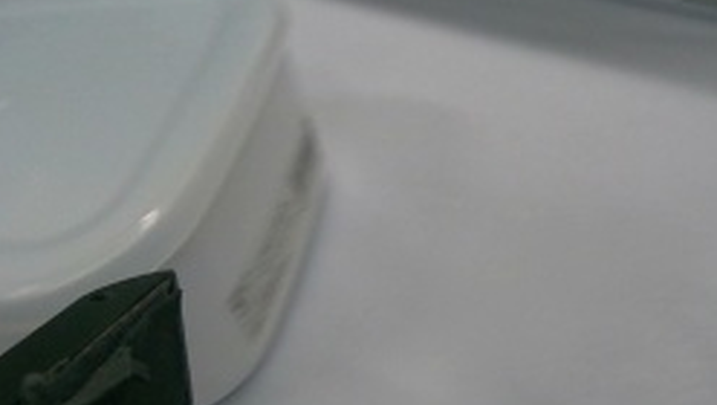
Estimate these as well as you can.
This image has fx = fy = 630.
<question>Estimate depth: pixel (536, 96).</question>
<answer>roughly 0.222 m</answer>
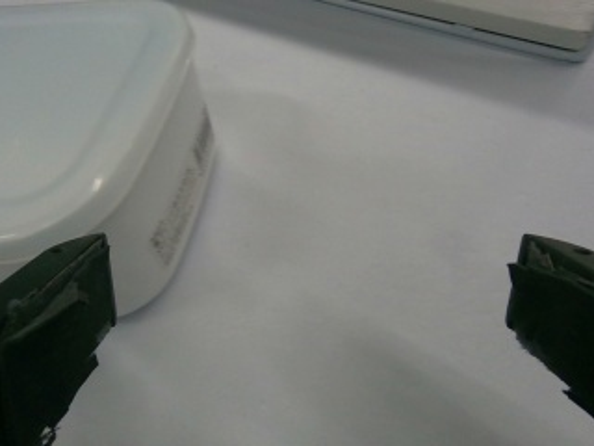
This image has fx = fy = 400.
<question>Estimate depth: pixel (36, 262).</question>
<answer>roughly 0.072 m</answer>
